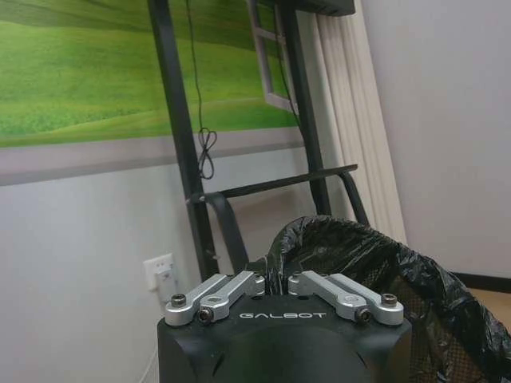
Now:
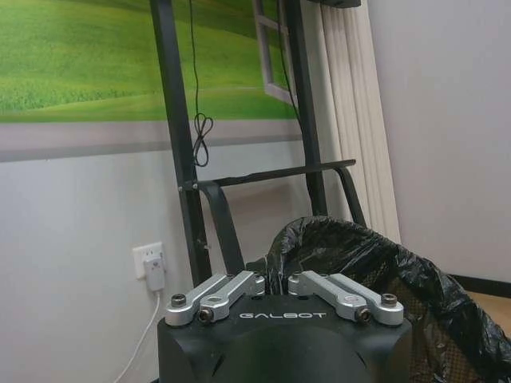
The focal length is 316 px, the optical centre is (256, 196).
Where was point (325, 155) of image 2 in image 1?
[327, 161]
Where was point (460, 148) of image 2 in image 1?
[461, 147]
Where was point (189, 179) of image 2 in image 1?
[196, 192]
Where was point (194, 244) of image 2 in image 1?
[203, 255]
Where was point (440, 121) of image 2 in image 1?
[440, 122]
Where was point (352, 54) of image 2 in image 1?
[349, 60]
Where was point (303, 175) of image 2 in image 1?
[306, 183]
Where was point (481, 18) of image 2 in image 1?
[475, 20]
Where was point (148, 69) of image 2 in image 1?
[151, 87]
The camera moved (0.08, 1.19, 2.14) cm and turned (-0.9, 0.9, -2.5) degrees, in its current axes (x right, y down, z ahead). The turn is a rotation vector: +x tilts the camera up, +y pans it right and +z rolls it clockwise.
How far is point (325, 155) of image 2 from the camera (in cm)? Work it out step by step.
Match in image 1: (327, 161)
Lens distortion: small
Corrected for the turn = (327, 161) rotated by (0.9, -0.9, 2.5) degrees = (323, 159)
Disparity in y = 159 - 155 = 4 px, too small to triangulate
Depth by eye ≈ 121.8 cm
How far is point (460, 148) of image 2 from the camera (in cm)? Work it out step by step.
Match in image 1: (461, 147)
Lens distortion: small
Corrected for the turn = (461, 147) rotated by (0.9, -0.9, 2.5) degrees = (457, 151)
Disparity in x = 457 - 460 = -3 px, too small to triangulate
Depth by eye ≈ 121.7 cm
